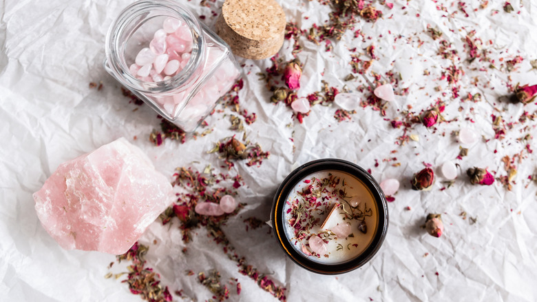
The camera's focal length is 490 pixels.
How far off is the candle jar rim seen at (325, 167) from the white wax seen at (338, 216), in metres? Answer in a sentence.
The white wax seen at (338, 216) and the candle jar rim seen at (325, 167) are 0.033 m apart.

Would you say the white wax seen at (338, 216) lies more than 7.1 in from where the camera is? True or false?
true

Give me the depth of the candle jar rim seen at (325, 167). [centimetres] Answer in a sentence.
The candle jar rim seen at (325, 167) has a depth from the camera of 32.2 cm.

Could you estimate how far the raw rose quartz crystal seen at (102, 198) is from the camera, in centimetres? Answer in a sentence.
The distance from the camera to the raw rose quartz crystal seen at (102, 198) is 32.4 cm.

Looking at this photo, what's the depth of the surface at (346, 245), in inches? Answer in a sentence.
Along the camera's viewing axis, the surface at (346, 245) is 12.7 in out.

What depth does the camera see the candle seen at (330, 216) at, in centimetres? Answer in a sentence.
Relative to the camera, the candle seen at (330, 216) sits at a depth of 31.9 cm.

